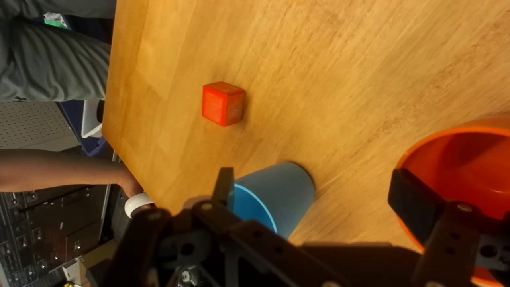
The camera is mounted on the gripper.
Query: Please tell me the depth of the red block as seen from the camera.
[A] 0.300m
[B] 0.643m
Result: A
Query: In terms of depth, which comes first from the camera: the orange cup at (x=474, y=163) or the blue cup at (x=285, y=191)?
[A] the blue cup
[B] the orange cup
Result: B
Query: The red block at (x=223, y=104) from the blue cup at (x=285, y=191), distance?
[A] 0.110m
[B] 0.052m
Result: A
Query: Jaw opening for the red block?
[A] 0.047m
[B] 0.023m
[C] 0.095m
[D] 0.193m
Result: A
